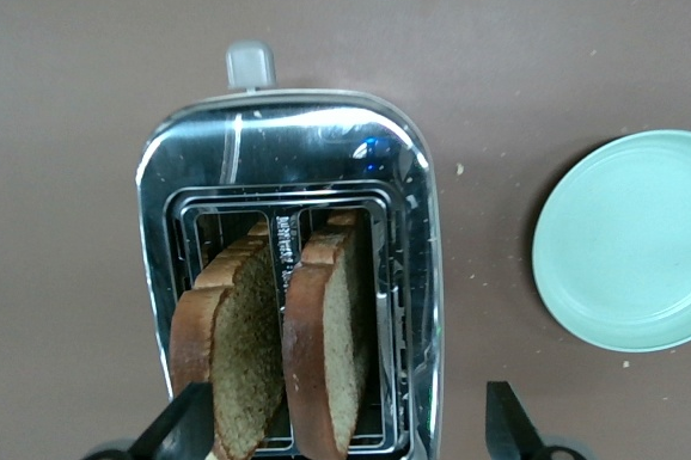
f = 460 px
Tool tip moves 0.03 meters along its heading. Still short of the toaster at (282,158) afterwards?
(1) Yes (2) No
1
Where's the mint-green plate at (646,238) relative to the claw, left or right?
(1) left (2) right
2
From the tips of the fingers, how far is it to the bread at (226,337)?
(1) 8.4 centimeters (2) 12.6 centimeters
1
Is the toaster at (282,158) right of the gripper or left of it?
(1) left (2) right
1
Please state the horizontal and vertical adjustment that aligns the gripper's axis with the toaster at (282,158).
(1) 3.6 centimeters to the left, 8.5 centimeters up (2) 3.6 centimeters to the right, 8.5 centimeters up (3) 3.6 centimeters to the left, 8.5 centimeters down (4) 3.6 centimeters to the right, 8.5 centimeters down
1
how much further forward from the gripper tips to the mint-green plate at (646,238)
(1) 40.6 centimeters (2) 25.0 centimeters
2
